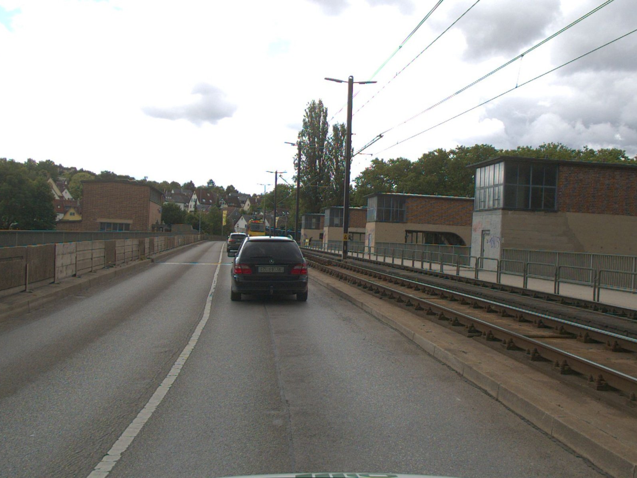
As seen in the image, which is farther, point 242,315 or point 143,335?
point 242,315

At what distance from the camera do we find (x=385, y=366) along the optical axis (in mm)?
7671

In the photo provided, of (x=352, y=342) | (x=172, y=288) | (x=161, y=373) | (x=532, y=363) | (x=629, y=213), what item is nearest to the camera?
(x=161, y=373)

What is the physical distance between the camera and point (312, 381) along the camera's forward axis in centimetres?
694

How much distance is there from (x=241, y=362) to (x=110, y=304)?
21.9 feet

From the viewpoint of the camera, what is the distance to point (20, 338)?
30.4ft

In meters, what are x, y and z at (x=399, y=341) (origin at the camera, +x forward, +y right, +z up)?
(9.42, 1.19, -1.43)

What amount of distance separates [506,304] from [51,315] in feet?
30.6

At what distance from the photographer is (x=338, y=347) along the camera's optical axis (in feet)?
28.9

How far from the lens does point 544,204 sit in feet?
111

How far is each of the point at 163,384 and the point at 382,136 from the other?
29.9 metres

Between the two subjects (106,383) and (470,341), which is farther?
(470,341)

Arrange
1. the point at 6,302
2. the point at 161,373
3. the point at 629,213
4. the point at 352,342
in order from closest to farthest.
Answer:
the point at 161,373, the point at 352,342, the point at 6,302, the point at 629,213

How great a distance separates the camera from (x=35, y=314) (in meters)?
11.7

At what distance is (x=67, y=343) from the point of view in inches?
347

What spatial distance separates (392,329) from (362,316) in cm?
158

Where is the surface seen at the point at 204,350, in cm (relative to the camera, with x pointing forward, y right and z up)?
(848, -150, -140)

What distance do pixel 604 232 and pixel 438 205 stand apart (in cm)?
2746

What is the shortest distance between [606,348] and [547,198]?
25.4 meters

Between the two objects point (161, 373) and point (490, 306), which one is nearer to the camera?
point (161, 373)

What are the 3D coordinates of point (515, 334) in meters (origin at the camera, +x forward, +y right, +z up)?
(10.01, 3.06, -1.41)

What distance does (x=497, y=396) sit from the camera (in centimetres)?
625

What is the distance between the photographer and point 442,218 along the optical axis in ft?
196
